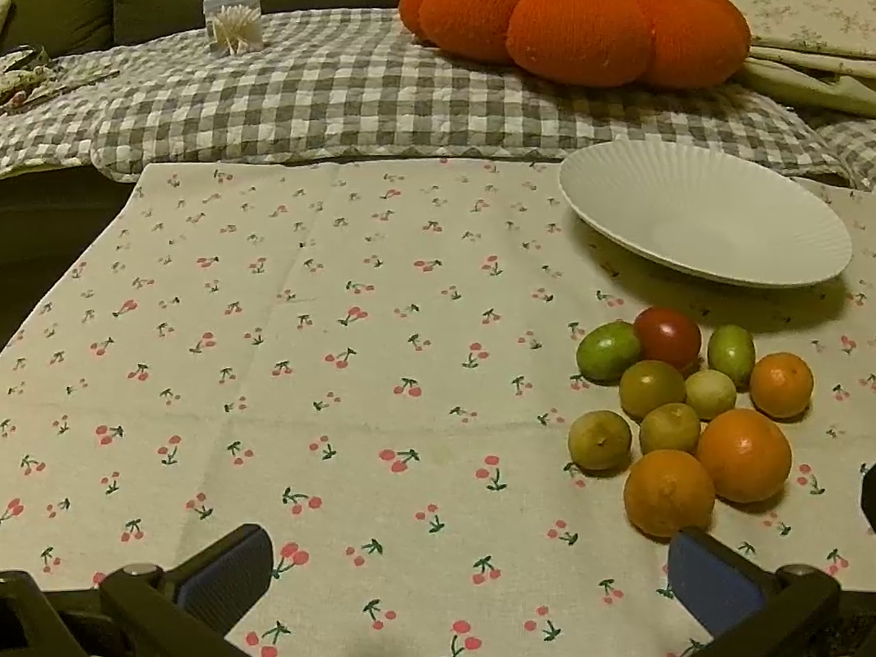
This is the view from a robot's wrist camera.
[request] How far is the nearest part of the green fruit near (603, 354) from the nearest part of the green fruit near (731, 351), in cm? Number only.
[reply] 4
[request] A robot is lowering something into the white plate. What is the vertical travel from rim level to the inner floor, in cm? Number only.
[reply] 4
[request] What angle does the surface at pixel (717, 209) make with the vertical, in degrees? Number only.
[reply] 62
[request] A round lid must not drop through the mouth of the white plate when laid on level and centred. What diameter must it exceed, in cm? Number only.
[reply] 19
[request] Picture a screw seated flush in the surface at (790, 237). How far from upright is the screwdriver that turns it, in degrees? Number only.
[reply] 28
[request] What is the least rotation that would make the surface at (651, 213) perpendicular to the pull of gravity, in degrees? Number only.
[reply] 21
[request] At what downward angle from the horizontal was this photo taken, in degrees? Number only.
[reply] 38
